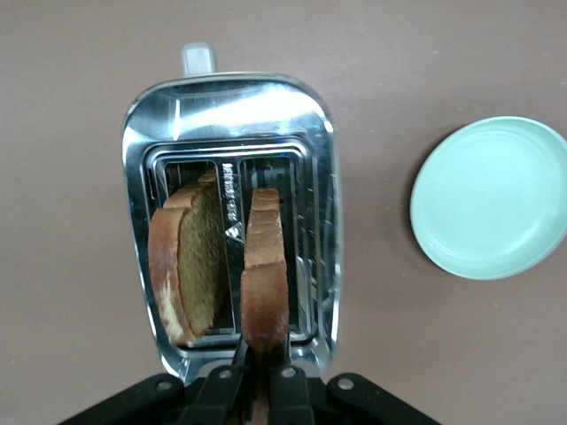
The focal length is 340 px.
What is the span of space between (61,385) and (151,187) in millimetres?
443

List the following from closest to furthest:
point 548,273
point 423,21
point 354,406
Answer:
point 354,406 → point 423,21 → point 548,273

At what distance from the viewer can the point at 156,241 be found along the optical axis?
0.209m

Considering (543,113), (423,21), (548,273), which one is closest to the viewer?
(423,21)

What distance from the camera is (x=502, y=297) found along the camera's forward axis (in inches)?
18.47

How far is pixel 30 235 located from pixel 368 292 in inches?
17.69

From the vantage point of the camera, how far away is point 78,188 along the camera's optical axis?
1.390 feet

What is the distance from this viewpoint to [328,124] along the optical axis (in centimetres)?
23.1

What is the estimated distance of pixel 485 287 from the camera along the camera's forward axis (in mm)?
465

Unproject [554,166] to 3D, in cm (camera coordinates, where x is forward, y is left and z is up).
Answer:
(40.6, -31.9, 6.0)

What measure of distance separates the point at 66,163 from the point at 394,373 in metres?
0.526

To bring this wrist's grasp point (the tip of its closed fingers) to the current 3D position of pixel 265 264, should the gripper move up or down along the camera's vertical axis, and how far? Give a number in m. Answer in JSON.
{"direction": "up", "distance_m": 0.042}

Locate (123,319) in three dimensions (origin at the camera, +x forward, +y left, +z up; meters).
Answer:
(0.472, 0.225, -0.143)

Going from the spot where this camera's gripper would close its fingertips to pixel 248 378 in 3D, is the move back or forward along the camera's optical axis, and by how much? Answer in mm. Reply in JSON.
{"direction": "back", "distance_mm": 34}

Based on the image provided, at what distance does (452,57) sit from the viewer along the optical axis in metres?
0.388

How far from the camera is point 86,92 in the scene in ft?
1.295

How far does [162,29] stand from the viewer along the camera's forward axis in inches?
14.91

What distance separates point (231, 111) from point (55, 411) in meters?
0.557

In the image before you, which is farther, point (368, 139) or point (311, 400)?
point (368, 139)

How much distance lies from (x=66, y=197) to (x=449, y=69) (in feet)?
1.600

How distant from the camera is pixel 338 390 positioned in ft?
0.349

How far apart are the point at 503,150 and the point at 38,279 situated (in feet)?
2.022

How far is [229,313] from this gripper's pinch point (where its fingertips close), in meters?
0.124

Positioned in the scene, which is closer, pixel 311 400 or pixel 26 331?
pixel 311 400

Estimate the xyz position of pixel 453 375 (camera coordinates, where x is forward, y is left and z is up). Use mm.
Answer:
(502, -246, -235)

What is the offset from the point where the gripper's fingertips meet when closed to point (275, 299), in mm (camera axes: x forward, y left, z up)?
(-29, -6, 29)
